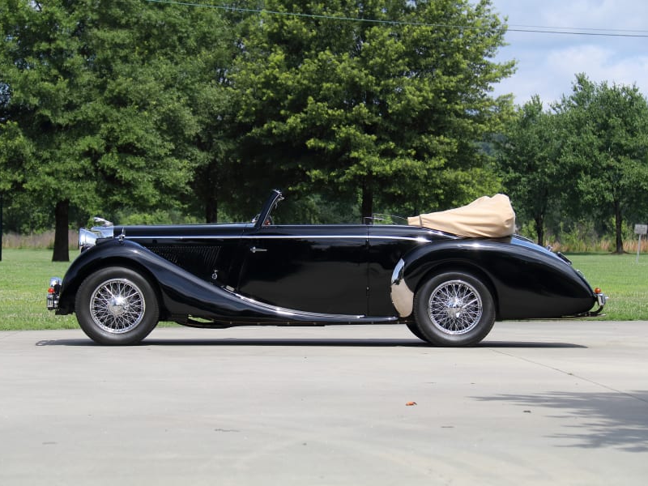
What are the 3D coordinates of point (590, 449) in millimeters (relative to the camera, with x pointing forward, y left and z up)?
(5612, -1407, -1087)

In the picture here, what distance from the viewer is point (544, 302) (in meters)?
11.1

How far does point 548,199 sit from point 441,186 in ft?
121

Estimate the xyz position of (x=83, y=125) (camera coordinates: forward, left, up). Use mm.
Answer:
(43302, 9802, 4777)

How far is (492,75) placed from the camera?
4603cm

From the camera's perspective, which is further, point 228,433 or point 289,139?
point 289,139

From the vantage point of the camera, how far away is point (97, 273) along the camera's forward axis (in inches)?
436

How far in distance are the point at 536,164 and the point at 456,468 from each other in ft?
243

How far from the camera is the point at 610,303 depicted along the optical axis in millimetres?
17975

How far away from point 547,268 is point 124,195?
34.2 meters

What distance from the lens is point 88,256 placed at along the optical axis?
11.1 m

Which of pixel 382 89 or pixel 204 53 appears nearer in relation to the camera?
pixel 382 89

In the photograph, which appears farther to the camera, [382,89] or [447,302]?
[382,89]

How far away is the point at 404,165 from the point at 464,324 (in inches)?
1233

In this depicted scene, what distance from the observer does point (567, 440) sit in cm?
586

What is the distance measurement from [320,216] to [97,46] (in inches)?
873

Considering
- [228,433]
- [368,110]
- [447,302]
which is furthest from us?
[368,110]

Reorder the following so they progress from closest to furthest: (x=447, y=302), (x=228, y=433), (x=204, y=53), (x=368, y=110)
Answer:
1. (x=228, y=433)
2. (x=447, y=302)
3. (x=368, y=110)
4. (x=204, y=53)

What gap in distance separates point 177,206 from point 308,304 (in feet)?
141

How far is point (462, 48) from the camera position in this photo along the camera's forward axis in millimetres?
44921

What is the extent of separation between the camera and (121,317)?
1106cm

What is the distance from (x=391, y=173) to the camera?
42428mm

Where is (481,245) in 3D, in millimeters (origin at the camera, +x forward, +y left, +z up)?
(11200, -1658, -21)
